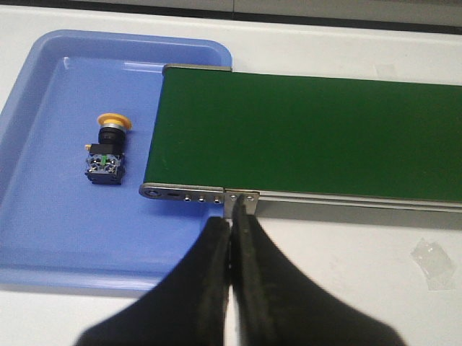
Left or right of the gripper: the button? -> left
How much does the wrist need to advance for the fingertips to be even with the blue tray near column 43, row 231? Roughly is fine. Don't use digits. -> twenty-three centimetres
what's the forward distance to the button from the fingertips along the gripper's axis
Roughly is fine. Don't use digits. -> twenty-seven centimetres
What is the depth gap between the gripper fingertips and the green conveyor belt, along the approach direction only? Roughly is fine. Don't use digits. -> twenty-six centimetres
